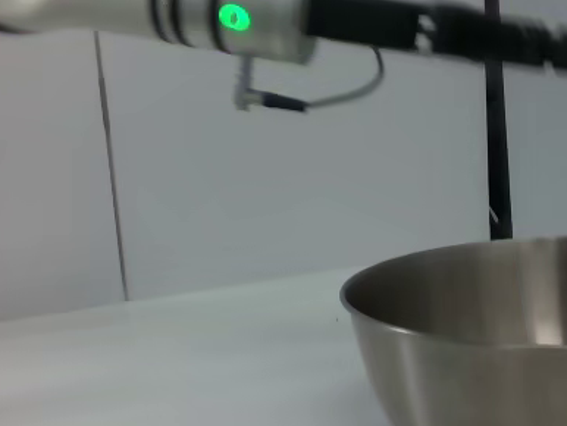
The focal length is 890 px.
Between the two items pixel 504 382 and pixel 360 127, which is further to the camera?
pixel 360 127

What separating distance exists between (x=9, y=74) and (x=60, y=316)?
236mm

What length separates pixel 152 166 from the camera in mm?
888

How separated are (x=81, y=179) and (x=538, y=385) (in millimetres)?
590

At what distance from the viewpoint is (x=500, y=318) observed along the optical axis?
570 millimetres

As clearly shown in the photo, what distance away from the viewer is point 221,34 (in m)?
0.522

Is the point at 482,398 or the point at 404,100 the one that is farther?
the point at 404,100

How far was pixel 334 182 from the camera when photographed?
94.3cm

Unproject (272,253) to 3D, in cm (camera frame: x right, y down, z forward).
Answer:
(-1.2, 4.3, 93.7)

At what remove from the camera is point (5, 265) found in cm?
86.8

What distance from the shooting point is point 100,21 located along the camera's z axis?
541 mm

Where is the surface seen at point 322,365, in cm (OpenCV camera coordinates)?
(3.0, 11.7, 68.3)

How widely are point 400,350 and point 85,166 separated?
52.5 centimetres

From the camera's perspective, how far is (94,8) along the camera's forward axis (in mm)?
533

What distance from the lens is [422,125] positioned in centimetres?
96.1

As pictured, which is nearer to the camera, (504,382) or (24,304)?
(504,382)

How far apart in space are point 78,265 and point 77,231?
34 millimetres

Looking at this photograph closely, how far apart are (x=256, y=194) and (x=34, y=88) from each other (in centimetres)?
23.6

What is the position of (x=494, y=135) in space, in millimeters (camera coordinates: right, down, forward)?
(235, -86, 982)

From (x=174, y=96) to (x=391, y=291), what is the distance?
0.416 metres

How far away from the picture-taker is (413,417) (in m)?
0.440
